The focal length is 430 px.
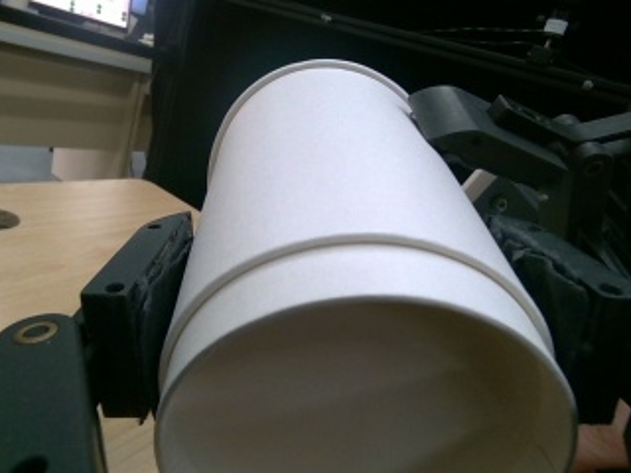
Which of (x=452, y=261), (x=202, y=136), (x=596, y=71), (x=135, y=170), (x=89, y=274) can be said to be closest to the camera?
(x=452, y=261)

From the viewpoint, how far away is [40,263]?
0.368 metres

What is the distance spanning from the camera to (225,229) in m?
0.080

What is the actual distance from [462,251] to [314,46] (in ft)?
4.343

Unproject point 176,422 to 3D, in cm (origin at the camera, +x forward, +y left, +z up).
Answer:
(7.7, 2.6, -3.4)

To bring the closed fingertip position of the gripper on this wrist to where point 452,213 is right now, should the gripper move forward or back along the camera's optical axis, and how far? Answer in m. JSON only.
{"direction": "back", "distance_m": 0.033}

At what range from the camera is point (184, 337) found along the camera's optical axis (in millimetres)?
68

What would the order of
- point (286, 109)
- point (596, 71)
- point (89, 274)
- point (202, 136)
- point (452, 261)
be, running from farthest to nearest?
point (202, 136) > point (596, 71) > point (89, 274) > point (286, 109) > point (452, 261)

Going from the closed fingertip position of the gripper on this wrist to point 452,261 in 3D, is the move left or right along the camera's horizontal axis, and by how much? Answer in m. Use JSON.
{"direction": "right", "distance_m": 0.018}

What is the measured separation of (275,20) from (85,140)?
0.966m

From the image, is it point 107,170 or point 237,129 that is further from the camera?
point 107,170

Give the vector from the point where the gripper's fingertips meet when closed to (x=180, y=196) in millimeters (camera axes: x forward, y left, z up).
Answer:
(1501, 522, 162)

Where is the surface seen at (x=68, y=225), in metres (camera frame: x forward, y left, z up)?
(0.445, 0.266, 0.012)

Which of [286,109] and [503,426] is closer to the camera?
[503,426]

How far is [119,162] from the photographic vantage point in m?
1.901

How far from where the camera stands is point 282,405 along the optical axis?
0.088m

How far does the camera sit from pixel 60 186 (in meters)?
0.528

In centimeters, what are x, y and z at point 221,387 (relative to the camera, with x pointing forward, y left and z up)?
(8.4, 1.9, -3.0)

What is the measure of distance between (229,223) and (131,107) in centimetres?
199.8

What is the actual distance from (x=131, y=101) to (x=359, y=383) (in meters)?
2.005

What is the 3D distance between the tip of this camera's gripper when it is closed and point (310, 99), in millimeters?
50

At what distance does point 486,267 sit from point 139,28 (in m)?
2.240

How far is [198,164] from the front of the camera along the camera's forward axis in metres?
1.552

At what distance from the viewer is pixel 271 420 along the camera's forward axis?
0.089 metres

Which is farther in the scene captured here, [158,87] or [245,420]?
[158,87]

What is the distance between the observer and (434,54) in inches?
42.83

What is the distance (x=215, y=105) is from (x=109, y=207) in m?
1.045
